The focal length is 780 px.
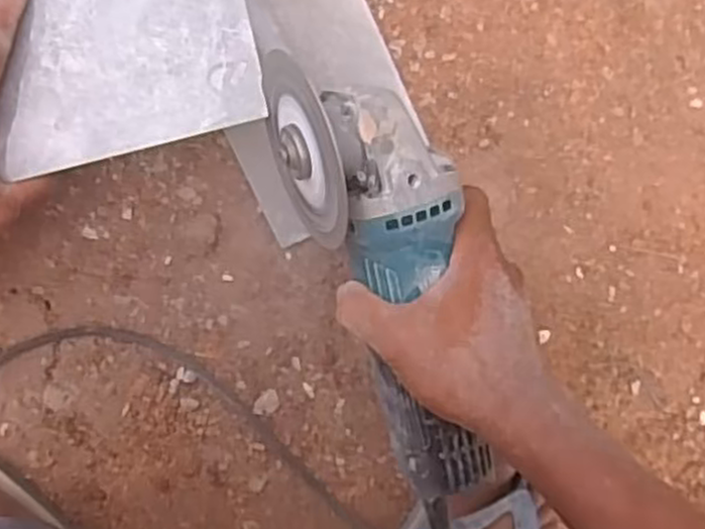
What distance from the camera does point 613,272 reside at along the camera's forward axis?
23.19 inches

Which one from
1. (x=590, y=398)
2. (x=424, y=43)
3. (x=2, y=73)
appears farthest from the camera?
(x=590, y=398)

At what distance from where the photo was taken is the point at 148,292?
0.558 meters

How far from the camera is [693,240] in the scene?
589mm

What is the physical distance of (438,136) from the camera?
0.565 m

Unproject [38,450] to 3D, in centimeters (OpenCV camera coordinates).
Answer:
(-23.0, 13.4, 57.2)

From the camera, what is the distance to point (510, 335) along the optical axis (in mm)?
408

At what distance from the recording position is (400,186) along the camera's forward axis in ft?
1.299

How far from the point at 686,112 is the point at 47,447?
0.519 m

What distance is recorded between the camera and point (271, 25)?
1.703 ft

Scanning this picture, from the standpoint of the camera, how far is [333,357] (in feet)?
1.943

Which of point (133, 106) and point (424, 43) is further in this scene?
point (424, 43)

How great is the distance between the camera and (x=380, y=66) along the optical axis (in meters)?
0.531

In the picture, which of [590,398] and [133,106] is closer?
[133,106]

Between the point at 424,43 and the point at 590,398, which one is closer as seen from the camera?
the point at 424,43

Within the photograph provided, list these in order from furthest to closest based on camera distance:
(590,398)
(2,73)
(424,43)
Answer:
(590,398)
(424,43)
(2,73)

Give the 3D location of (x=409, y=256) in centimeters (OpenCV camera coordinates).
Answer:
(2.8, -0.5, 41.2)

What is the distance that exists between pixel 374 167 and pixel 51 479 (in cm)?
35.8

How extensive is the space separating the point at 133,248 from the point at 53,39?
0.179m

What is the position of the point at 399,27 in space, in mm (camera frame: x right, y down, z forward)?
(32, -168, 542)

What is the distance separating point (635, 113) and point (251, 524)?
0.409 m

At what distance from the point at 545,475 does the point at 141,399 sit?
0.306m

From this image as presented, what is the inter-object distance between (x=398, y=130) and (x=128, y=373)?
0.969 feet
